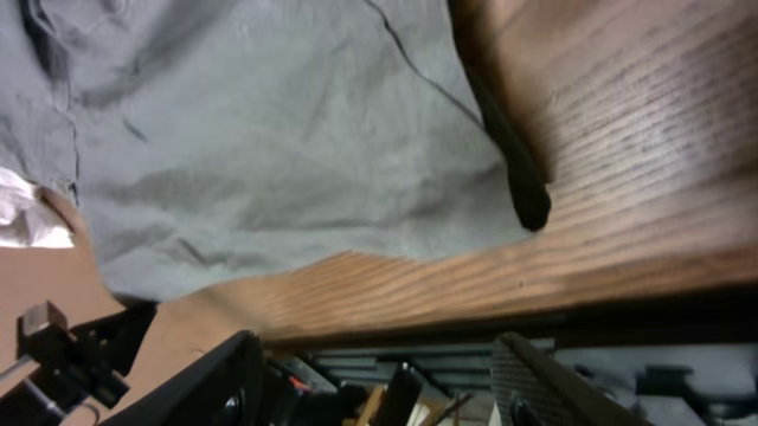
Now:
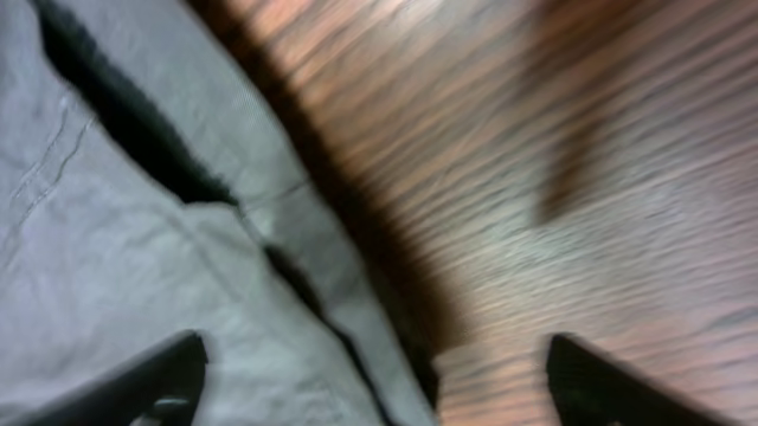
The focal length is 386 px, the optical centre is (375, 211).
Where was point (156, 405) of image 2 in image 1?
on the gripper
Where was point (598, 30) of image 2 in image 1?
out of view
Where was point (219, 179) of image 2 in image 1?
out of view
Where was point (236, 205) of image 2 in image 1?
out of view
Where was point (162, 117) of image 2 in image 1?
out of view
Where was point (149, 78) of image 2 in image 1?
out of view
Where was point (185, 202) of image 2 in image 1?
out of view
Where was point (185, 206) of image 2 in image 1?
out of view
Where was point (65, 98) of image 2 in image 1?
out of view
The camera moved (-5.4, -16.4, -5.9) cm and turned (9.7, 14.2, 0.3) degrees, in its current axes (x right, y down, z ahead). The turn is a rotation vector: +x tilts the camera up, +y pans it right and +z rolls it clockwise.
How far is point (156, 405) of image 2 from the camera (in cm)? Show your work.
Match in image 1: it moves with the camera, so can't triangulate
Estimated depth ≈ 6.9 cm
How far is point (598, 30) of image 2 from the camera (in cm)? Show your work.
Match in image 1: out of view, so can't triangulate
Estimated depth ≈ 8.1 cm
